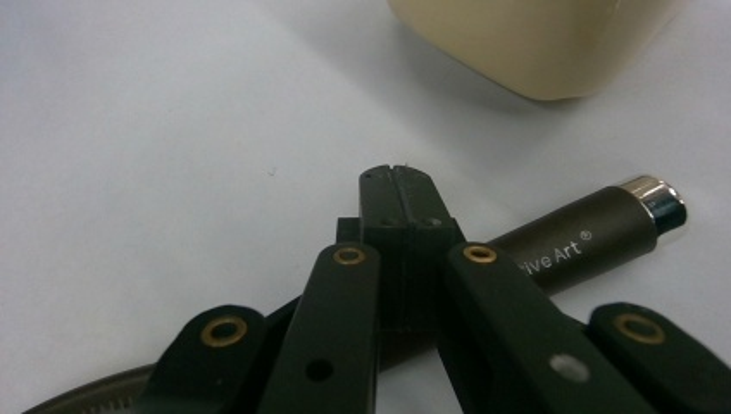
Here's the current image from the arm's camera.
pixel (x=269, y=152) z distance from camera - 5.2 inches
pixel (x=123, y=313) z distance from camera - 4.8 inches
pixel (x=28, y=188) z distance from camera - 5.8 inches
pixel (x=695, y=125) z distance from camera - 4.3 inches
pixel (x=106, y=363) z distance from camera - 4.6 inches
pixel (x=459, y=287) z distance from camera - 2.6 inches
